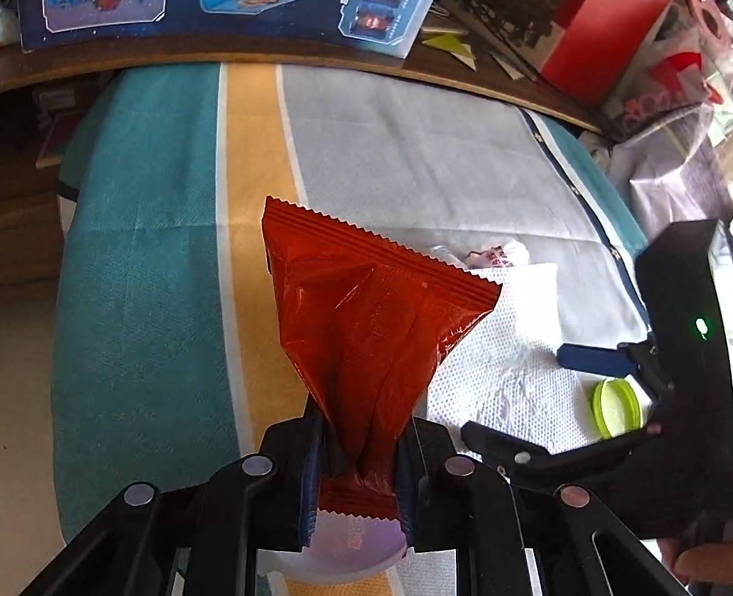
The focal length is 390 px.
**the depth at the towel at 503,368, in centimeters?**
approximately 22.4 centimeters

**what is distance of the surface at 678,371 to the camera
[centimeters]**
approximately 9.0 centimeters

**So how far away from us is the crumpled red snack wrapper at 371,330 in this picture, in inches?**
approximately 3.7 inches

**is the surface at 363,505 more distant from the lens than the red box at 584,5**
nope

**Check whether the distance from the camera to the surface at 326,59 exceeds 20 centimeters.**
yep

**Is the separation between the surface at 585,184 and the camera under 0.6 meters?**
yep

